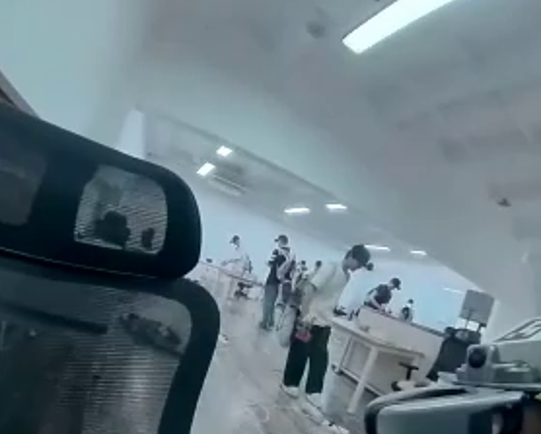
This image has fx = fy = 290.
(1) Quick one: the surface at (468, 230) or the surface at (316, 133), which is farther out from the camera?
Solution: The surface at (468, 230) sits farther back.
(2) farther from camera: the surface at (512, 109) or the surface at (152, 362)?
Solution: The surface at (512, 109), it's more distant.
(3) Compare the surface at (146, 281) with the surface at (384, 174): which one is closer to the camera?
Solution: Should be the surface at (146, 281).
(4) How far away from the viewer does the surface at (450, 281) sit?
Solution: The camera is 3.9 m from the surface at (450, 281).
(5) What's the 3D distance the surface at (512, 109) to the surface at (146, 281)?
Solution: It comes to 3.4 m.
